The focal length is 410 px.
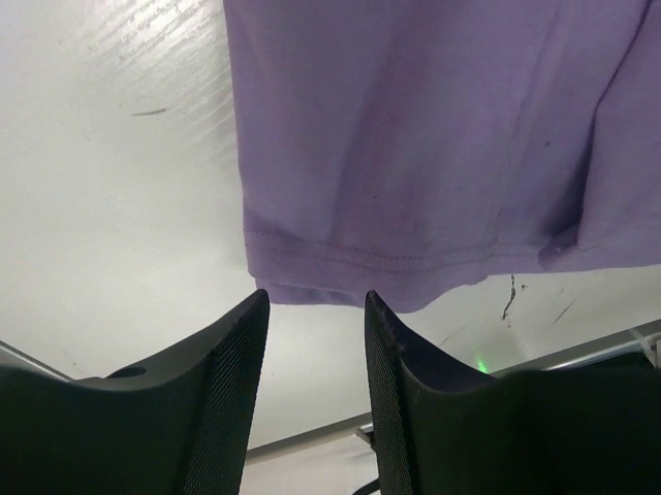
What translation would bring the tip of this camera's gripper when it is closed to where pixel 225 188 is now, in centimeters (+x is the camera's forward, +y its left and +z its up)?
(2.1, 3.8, 4.3)

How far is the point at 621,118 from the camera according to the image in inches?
6.06

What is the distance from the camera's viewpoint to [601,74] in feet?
0.47

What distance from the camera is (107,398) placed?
0.04m

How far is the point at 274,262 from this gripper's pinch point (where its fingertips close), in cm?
4.2

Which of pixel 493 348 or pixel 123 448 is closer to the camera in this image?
pixel 123 448

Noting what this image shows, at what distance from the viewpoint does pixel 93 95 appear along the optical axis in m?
0.14

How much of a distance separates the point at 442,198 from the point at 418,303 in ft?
0.20

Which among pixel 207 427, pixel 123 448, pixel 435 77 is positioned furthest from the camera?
pixel 435 77

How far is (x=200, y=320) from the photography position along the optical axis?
0.23 meters

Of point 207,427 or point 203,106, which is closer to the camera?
point 207,427

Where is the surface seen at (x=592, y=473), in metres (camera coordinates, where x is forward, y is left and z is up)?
(0.029, -0.019, -0.016)

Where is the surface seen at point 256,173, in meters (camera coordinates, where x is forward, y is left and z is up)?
(0.161, 0.029, 0.031)

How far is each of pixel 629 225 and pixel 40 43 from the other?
0.793 ft

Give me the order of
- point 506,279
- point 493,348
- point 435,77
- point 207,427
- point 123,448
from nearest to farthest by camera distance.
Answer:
point 123,448 → point 207,427 → point 435,77 → point 506,279 → point 493,348

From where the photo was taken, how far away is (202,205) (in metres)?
0.18

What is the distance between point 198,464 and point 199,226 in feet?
0.42

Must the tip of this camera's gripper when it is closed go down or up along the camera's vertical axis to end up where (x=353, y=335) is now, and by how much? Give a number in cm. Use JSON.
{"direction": "down", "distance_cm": 3.3}

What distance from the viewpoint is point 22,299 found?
210 mm

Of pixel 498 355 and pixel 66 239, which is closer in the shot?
pixel 66 239

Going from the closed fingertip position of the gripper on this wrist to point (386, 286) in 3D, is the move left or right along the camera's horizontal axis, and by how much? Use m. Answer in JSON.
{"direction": "right", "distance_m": 0.033}

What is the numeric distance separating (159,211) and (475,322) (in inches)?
7.00

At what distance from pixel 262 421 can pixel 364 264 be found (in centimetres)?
17.9

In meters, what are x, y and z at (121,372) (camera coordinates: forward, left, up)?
(0.076, 0.040, -0.023)

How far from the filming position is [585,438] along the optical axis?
30 millimetres

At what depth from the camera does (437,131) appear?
153 millimetres

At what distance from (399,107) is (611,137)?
0.09 metres
